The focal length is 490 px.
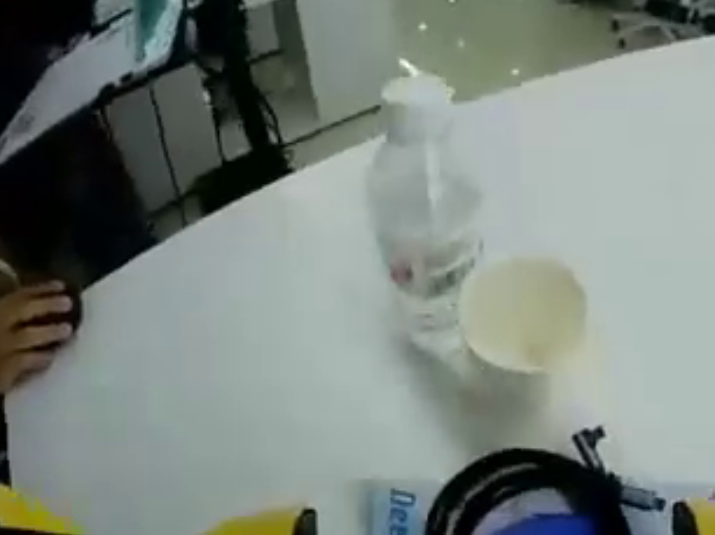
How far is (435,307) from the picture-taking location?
284 mm

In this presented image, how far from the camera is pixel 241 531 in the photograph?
0.301ft

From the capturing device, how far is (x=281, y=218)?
0.454 m

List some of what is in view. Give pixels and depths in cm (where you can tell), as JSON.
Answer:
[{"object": "clear bottle", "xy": [424, 227]}, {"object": "paper cup", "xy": [524, 311], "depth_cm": 23.0}]

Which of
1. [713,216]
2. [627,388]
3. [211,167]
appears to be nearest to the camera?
[627,388]

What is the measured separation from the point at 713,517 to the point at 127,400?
1.251ft

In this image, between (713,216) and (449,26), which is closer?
(713,216)

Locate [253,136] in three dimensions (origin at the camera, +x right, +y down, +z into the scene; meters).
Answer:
(-0.172, -0.205, 0.758)

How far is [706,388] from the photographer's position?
25.0 centimetres

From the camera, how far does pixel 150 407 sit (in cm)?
34.1

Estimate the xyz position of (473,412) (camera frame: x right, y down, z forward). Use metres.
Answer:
(0.068, 0.088, 0.283)

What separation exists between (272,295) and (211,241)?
0.108m

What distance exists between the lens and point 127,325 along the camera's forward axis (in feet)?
1.330

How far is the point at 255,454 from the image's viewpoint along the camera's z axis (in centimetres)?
29.7

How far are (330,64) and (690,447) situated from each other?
1.842m

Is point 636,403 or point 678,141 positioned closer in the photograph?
point 636,403

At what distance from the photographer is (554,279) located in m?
0.237

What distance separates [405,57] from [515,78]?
62.4 cm
